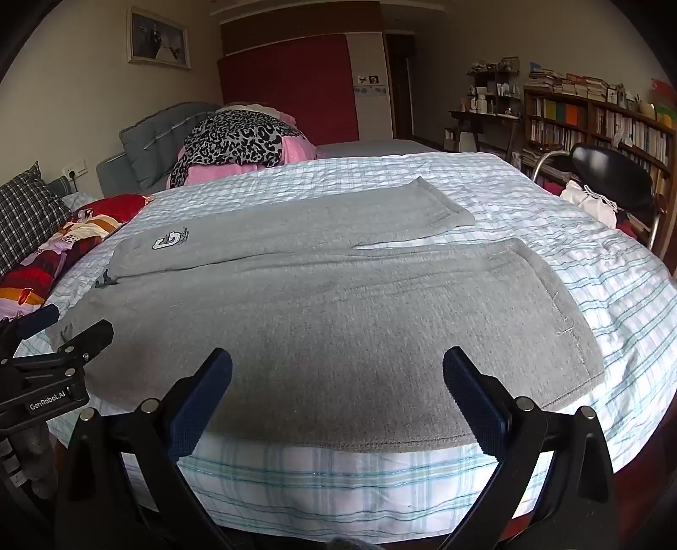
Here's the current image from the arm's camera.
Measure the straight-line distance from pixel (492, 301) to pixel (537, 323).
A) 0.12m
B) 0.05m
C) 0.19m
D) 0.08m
B)
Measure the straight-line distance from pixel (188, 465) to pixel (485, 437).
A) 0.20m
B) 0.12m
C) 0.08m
A)
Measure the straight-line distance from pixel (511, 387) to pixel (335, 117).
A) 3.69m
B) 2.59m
A)
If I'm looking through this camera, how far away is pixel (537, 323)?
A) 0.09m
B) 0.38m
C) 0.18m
C)
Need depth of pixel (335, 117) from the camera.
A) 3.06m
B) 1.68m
A)
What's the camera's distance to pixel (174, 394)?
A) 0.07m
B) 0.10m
A)
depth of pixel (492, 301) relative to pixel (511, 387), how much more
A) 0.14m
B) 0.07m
B)
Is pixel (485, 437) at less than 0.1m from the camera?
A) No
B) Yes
B)
